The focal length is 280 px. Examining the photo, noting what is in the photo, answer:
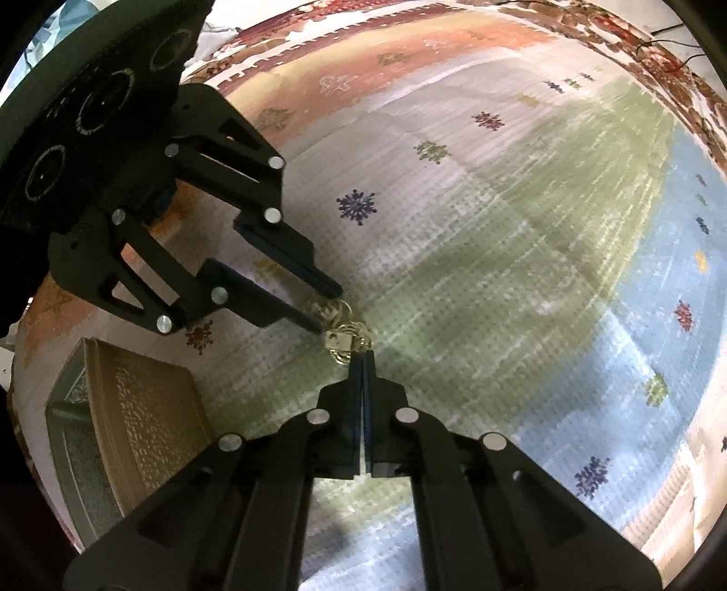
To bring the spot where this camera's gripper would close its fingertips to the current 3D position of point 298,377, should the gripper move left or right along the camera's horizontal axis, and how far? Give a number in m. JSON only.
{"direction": "left", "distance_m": 0.031}

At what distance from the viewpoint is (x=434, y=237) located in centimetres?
13.3

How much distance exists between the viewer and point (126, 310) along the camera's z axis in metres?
0.08

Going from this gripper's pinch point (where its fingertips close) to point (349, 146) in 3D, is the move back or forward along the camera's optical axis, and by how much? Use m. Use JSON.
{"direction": "forward", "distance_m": 0.036}

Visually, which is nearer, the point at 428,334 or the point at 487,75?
the point at 428,334

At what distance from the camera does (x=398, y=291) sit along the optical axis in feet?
0.42

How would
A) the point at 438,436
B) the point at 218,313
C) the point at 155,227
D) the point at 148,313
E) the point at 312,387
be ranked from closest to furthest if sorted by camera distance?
the point at 438,436, the point at 148,313, the point at 312,387, the point at 218,313, the point at 155,227

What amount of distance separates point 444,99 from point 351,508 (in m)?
0.26

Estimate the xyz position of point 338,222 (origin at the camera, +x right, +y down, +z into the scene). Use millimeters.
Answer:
(-13, -39, 146)

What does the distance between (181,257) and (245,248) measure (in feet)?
0.18

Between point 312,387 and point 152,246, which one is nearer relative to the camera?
point 152,246

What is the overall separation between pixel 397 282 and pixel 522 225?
73mm

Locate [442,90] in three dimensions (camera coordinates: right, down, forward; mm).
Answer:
(64, -165, 175)

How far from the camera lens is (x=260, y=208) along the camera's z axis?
113mm

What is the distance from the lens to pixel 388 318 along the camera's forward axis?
0.12m

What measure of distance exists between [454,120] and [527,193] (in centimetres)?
7.6

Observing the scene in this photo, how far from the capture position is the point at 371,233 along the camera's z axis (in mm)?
140

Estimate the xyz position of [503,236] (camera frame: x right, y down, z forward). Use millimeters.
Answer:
(70, -29, 126)

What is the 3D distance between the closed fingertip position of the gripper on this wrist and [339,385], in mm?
34

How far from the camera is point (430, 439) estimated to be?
6.7cm

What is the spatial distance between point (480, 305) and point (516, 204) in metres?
0.06

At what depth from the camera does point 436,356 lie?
0.11 meters

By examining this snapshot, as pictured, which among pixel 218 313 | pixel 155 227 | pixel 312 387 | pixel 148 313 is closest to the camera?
pixel 148 313

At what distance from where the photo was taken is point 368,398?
8.9 centimetres

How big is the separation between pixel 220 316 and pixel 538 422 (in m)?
0.17

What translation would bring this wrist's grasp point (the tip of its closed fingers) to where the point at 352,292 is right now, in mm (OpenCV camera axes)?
(-6, -37, 2)

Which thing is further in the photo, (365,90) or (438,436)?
(365,90)
